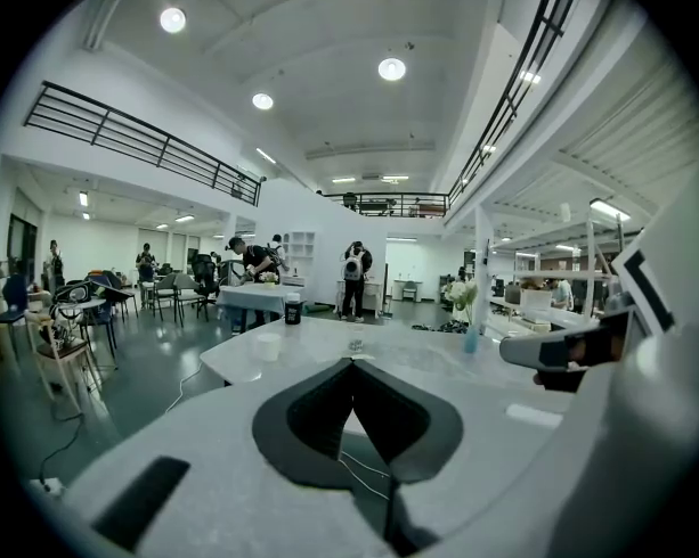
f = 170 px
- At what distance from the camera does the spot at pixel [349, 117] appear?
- 4.48 m
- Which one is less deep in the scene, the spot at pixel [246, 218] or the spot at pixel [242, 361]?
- the spot at pixel [242, 361]
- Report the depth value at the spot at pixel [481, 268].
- 2.50 m
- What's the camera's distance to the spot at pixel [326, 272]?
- 4.19 m
